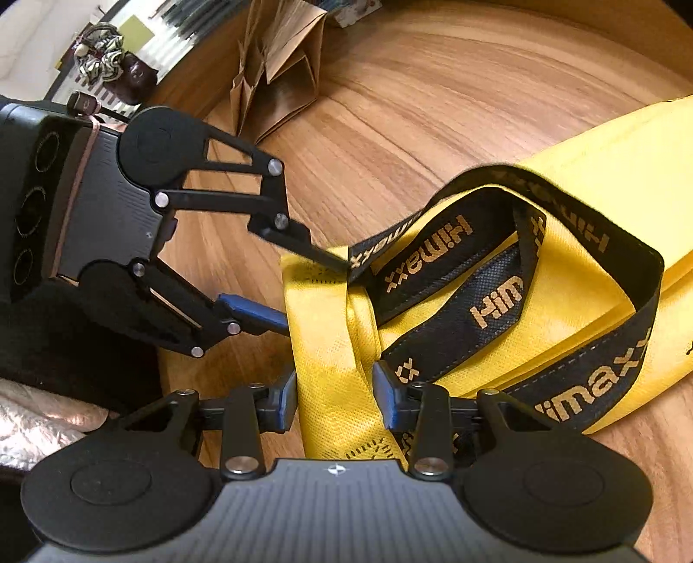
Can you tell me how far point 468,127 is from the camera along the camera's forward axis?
0.737ft

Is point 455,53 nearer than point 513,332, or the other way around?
point 513,332

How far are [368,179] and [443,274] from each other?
0.122 m

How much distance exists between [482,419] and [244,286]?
0.242 metres

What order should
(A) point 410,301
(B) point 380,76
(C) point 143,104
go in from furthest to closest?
(C) point 143,104, (B) point 380,76, (A) point 410,301

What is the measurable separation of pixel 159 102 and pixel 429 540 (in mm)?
786

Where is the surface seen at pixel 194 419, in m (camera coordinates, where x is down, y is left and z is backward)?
(0.033, 0.038, -0.077)

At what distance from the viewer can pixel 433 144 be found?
0.236 metres

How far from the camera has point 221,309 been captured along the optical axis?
18.8 cm

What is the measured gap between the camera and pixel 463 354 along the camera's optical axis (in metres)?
0.155

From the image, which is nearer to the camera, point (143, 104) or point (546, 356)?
point (546, 356)

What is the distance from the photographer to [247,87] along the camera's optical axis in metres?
0.343

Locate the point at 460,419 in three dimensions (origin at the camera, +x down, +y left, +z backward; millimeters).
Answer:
(36, -37, -84)

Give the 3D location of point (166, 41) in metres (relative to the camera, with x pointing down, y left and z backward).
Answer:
(-0.537, 0.356, -0.455)

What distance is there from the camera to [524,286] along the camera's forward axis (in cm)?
14.7

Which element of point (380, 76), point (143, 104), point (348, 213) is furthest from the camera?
point (143, 104)

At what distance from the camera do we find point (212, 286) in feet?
1.020

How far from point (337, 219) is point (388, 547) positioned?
0.239 m

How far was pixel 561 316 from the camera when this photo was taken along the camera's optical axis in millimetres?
133

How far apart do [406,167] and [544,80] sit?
6.72 inches

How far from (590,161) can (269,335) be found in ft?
0.905

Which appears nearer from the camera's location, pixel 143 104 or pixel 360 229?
pixel 360 229

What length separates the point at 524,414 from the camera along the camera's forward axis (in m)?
0.073
